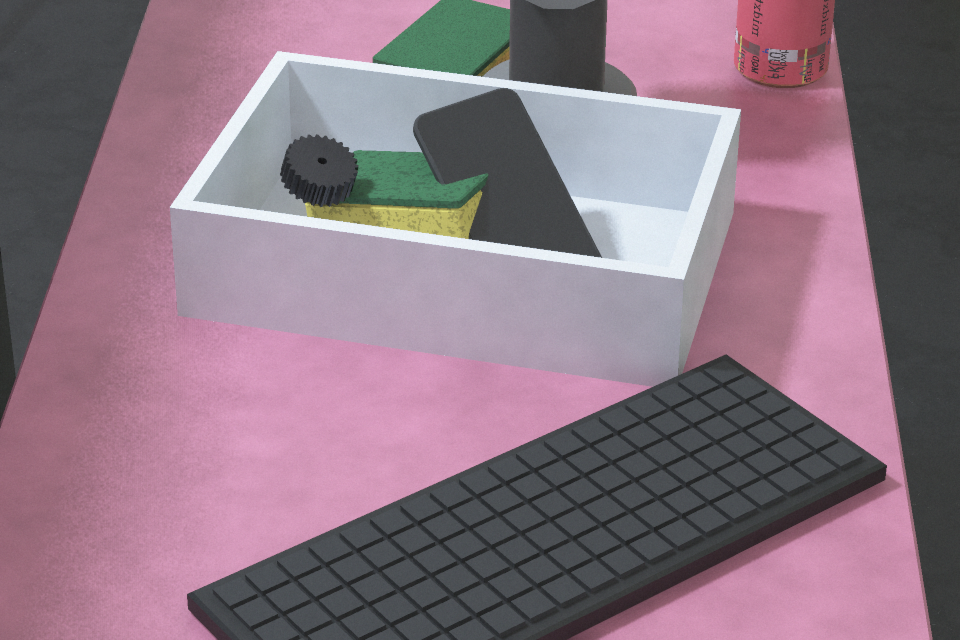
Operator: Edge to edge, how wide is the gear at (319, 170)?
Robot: roughly 4 cm
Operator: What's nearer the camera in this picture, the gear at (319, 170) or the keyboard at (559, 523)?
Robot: the keyboard
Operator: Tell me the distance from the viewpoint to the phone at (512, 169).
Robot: roughly 147 cm
